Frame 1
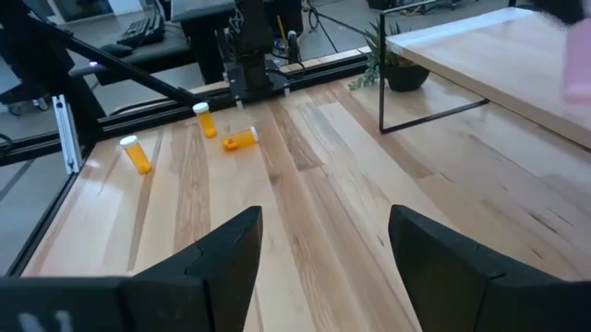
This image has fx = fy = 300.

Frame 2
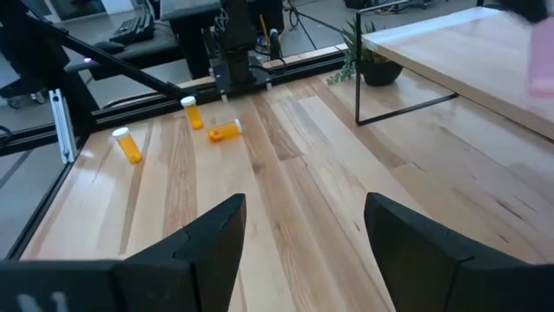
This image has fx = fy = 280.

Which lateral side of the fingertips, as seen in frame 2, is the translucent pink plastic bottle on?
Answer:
Right.
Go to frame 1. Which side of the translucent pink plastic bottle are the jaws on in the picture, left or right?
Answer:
Left.
